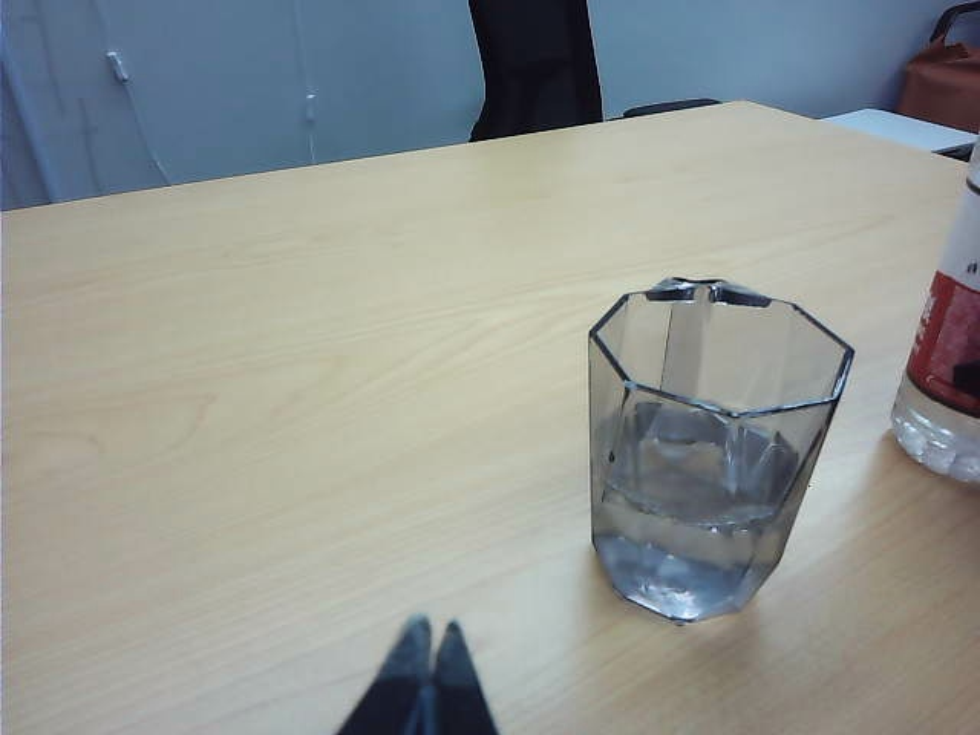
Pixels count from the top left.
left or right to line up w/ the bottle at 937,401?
Right
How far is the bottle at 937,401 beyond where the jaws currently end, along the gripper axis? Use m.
0.204m
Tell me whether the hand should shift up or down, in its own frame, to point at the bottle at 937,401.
Down
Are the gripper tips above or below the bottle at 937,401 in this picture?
Below
